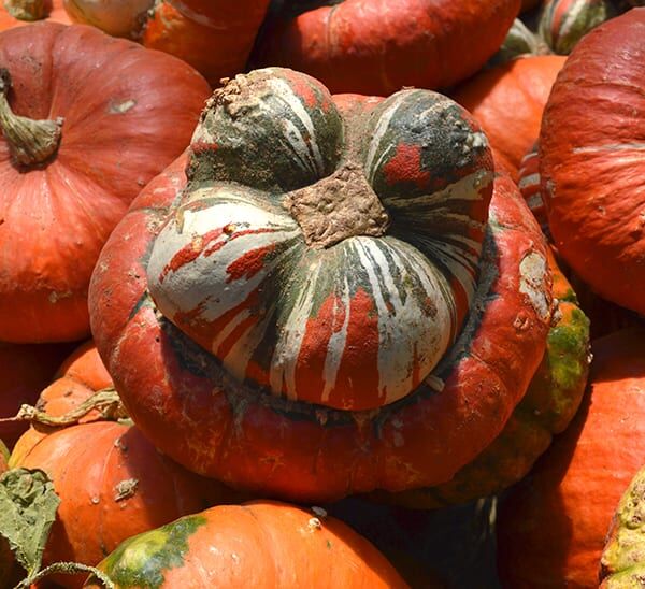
What's the distance from my viewpoint to the turban squash at pixel (x=325, y=293), in cm?
66.0 cm
How wide is the turban squash at pixel (x=325, y=293), so I know how far to open the claw, in cm?
23.4 cm
